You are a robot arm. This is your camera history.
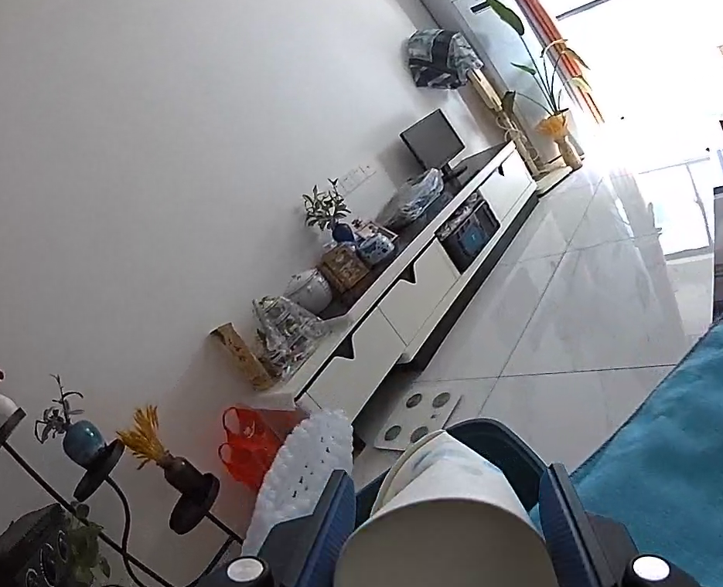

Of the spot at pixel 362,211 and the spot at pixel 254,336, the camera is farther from the spot at pixel 362,211.
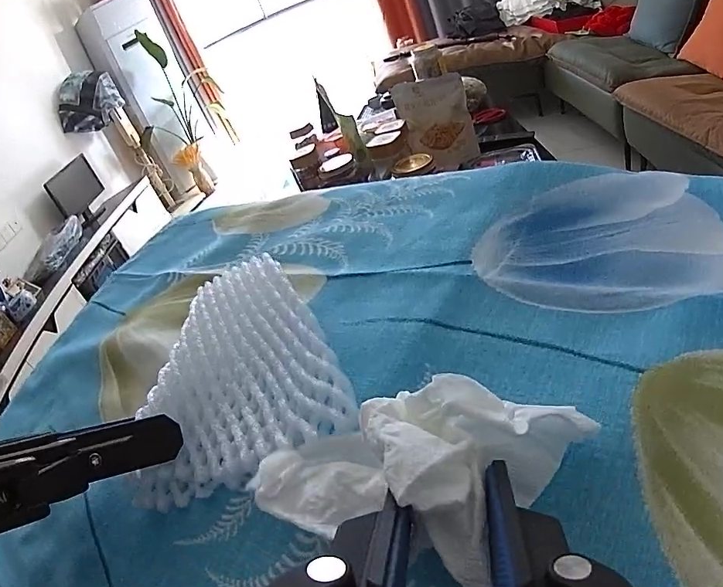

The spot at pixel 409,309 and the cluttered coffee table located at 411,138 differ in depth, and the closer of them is the spot at pixel 409,309.
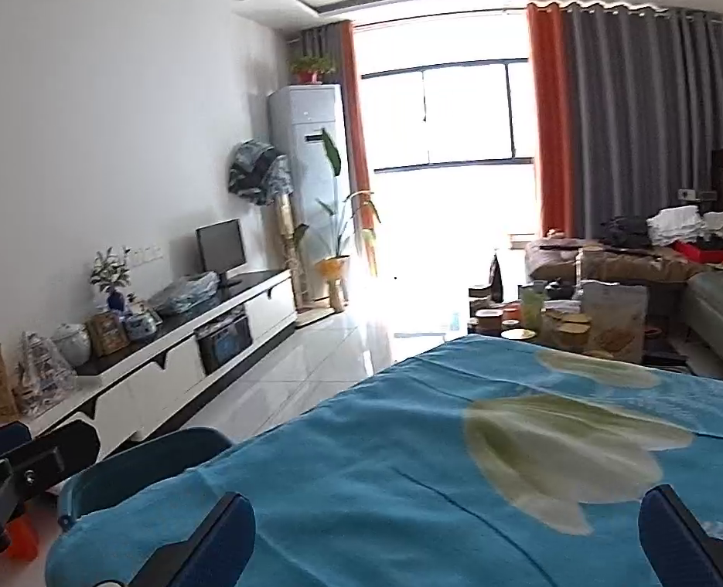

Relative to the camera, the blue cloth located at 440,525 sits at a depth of 0.2 metres.
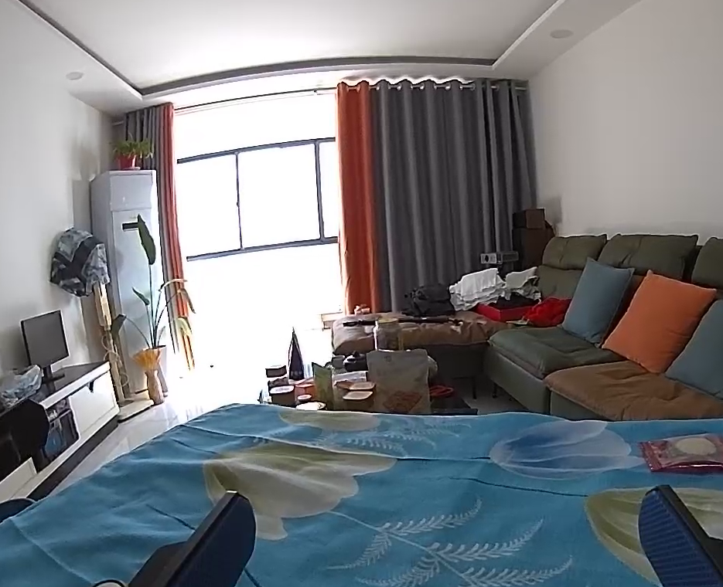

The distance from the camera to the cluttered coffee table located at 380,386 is 1.2 metres.
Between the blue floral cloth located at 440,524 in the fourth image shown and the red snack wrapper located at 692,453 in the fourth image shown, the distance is 0.2 metres.
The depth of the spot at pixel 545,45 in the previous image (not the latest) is 3.1 metres.
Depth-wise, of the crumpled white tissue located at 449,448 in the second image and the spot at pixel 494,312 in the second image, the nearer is the crumpled white tissue located at 449,448 in the second image.
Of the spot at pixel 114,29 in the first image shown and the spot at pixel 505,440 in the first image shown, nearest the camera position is the spot at pixel 505,440 in the first image shown.
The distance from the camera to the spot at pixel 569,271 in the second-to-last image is 2.1 metres.
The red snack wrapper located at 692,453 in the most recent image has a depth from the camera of 0.3 metres.
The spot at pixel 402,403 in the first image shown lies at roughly 1.8 metres from the camera.
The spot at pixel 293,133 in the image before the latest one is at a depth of 3.3 metres.
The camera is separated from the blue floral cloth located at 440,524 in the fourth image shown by 0.3 metres.
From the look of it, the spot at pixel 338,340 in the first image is 1.7 metres from the camera.
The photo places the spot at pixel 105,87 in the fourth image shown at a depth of 3.0 metres.
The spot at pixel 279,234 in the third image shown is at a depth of 3.4 metres.
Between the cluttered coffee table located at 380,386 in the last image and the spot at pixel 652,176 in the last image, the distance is 2.0 metres.
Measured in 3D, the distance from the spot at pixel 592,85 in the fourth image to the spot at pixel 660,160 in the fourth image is 0.9 metres.
